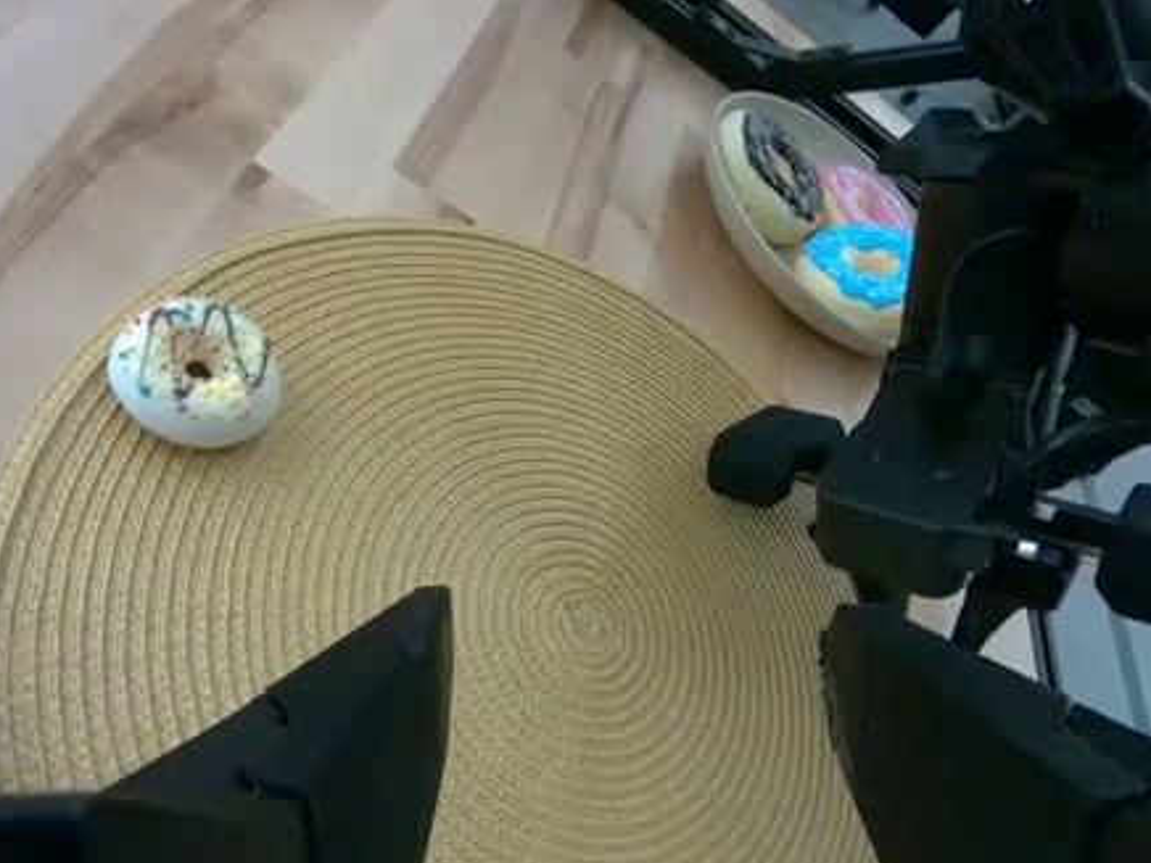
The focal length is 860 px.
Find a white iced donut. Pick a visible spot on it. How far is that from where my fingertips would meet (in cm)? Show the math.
Where the fingertips would meet: pixel (648, 630), depth ≈ 11.0 cm
White iced donut: pixel (188, 368), depth ≈ 25.0 cm
Forward = object depth - fingertip depth = 25.0 - 11.0 = 14.0 cm
Right of the fingertips ≈ -12.2 cm
Down from the fingertips ≈ -5.2 cm
Straight-line distance = √(forward² + right² + down²) = √(14.0² + (-12.2)² + (-5.2)²) = 19.3 cm
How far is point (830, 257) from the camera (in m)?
0.472
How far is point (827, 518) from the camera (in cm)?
27.1
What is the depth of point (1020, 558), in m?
0.296
